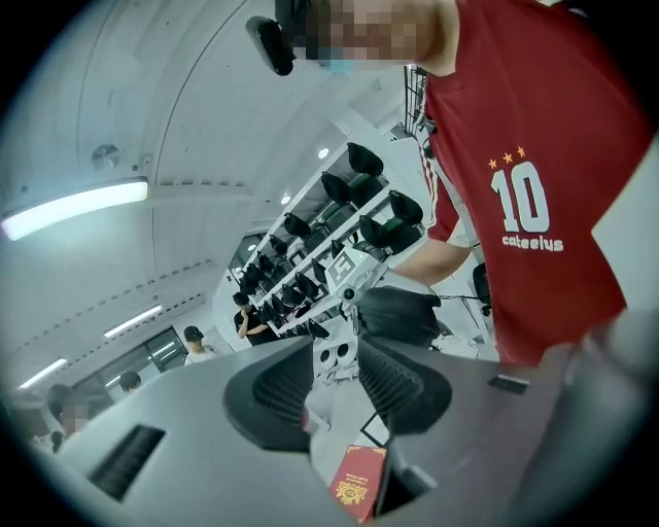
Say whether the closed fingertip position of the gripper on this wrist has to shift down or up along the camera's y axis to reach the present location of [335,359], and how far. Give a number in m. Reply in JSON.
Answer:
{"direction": "down", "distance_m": 1.164}

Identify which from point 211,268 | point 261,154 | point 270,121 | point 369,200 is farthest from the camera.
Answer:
point 211,268

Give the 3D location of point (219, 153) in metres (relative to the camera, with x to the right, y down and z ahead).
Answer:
(-1.192, -1.136, 1.226)

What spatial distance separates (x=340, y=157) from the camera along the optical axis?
3.180 feet

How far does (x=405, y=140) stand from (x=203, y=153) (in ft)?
12.06

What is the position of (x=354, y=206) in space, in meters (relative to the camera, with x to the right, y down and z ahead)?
(0.173, -0.444, 1.202)

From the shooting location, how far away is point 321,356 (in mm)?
1872

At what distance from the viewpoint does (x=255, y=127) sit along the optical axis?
1.24 m

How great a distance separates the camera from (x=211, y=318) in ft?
11.32

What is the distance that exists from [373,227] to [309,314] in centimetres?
103.2

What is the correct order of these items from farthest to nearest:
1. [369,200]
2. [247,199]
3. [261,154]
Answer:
[247,199]
[261,154]
[369,200]

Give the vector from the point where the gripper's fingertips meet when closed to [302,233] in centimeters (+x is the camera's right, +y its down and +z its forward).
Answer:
(-25.1, -27.8, 108.8)

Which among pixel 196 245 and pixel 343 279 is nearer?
pixel 343 279

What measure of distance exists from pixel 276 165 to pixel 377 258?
1884 mm

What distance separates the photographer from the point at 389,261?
1154mm

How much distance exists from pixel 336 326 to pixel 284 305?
673 millimetres

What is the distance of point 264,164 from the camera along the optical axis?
180.6 cm

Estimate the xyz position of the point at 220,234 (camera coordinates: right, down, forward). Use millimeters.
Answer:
(-2009, -492, 2413)

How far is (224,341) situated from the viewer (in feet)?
11.11

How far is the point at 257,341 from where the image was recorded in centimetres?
180.4

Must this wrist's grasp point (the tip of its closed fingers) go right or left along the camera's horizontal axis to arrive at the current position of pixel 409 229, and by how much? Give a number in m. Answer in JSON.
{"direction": "right", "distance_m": 0.534}

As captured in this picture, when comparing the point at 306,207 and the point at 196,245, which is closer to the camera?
the point at 306,207

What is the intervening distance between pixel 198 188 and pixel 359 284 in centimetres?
202.2

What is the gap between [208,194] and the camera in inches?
54.19

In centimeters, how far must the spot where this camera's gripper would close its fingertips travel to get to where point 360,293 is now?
12.5

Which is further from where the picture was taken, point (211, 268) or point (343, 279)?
point (211, 268)

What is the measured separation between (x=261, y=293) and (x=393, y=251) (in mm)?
1555
